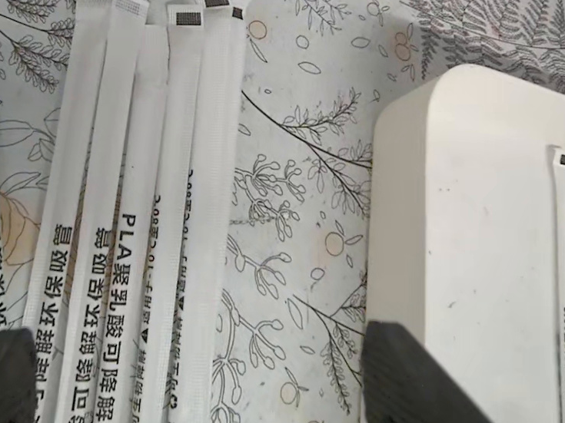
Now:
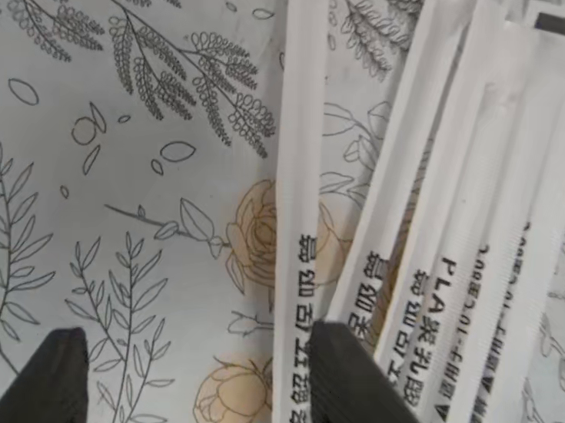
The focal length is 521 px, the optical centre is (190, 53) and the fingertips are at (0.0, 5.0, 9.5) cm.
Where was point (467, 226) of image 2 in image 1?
[140, 185]
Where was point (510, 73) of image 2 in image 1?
[159, 63]
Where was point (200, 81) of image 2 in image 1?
out of view
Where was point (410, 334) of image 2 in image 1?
[101, 280]
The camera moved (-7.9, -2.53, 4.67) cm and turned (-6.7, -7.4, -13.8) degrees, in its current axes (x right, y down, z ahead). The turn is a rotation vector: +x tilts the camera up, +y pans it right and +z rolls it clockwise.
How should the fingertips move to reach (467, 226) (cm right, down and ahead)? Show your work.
In image 1: (140, 185)
Lens distortion: small
Corrected for the turn = (140, 185) rotated by (6.7, 7.4, 13.8) degrees = (185, 114)
Parallax in x = 185 − 467 = -282 px
Pixels from centre = 185 − 190 = -5 px
Depth = (focal length × move right − pixels from centre × move ahead) / parallax = (521 × (-7.9) − (-5) × 4.67) / (-282) = (-4115.9 − (-23.35)) / (-282) = -4092.55 / (-282) = 14.5 cm
Right of the camera ≈ 7.7 cm
Down from the camera ≈ 4.5 cm
Offset = (right, down, depth) − fingertips = (7.7, 4.5, 14.5) − (0.0, 5.0, 9.5) = (7.7, -0.5, 5.0) cm
Would closing now pinch that exact spot? no
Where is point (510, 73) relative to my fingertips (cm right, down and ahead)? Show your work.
In image 1: (159, 63)
Lens distortion: small
Corrected for the turn = (159, 63) rotated by (6.7, 7.4, 13.8) degrees = (232, 3)
Parallax in x = 232 − 510 = -278 px
Pixels from centre = 232 − 190 = 42 px
Depth = (focal length × move right − pixels from centre × move ahead) / parallax = (521 × (-7.9) − 42 × 4.67) / (-278) = (-4115.9 − 196.14) / (-278) = -4312.04 / (-278) = 15.5 cm
Right of the camera = (x − centre x) × depth / focal length = (510 − 190) × 15.5 / 521 = 9.5 cm
Down from the camera = (y − centre y) × depth / focal length = (73 − 53) × 15.5 / 521 = 0.6 cm
Offset = (right, down, depth) − fingertips = (9.5, 0.6, 15.5) − (0.0, 5.0, 9.5) = (9.5, -4.4, 6.0) cm
Would closing now pinch that exact spot? no
